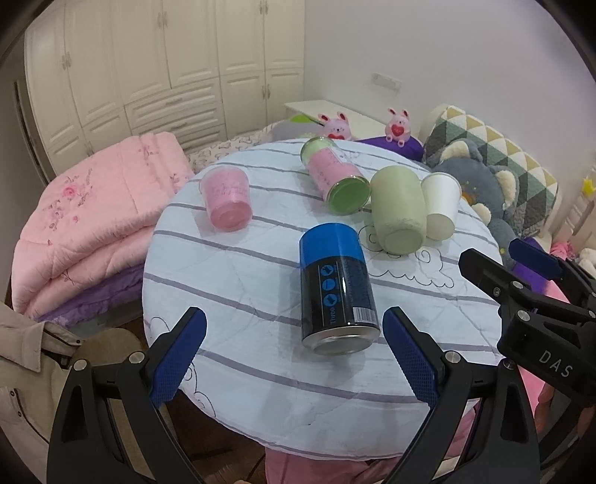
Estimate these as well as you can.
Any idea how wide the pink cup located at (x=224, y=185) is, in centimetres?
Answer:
Approximately 5.7 centimetres.
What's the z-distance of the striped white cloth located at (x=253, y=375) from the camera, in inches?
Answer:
Approximately 6.9 inches.
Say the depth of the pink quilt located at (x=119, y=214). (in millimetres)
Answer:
Approximately 578 millimetres.
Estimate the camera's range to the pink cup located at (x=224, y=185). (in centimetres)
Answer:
Approximately 27.0 centimetres.
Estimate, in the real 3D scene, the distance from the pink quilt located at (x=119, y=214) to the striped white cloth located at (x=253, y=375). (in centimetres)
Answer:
Approximately 69.4 centimetres.
